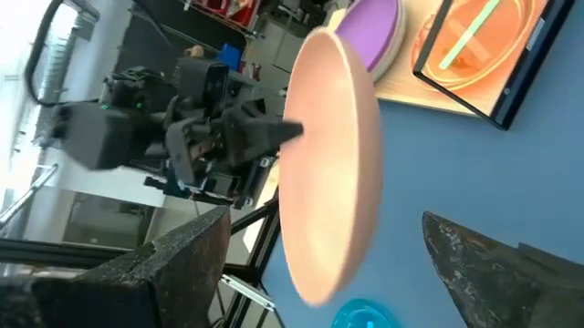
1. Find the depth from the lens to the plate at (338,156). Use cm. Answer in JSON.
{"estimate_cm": 25.0}
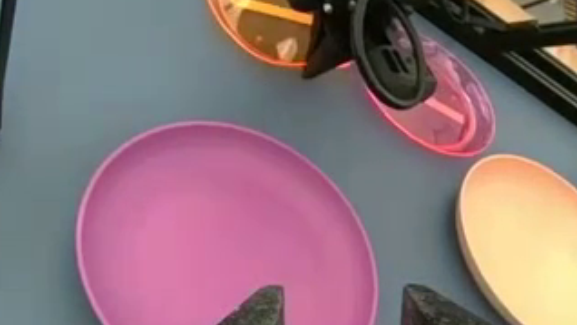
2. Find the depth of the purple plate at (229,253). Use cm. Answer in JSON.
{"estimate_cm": 37.7}
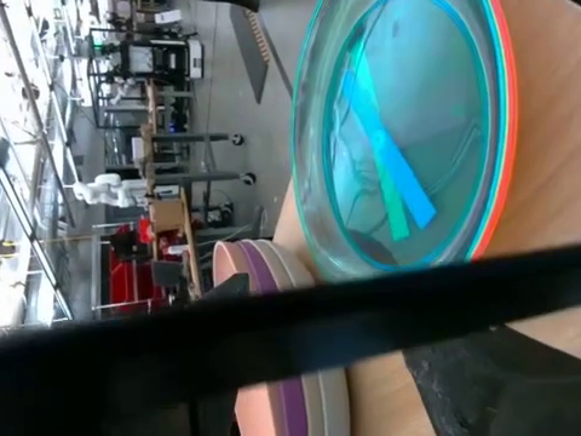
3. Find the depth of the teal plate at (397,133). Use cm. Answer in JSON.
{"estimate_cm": 17.9}
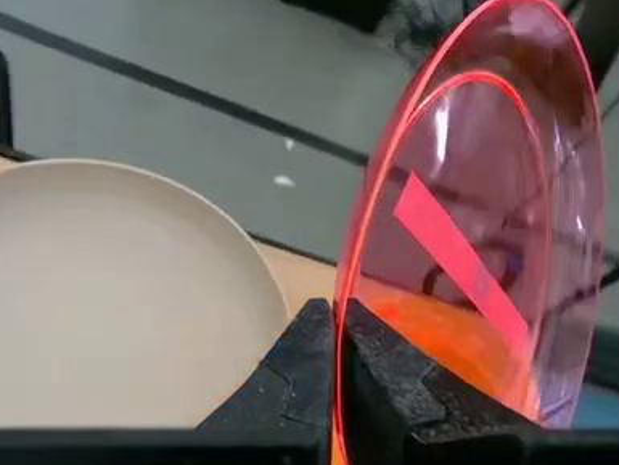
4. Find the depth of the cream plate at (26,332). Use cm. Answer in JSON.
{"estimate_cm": 24.1}
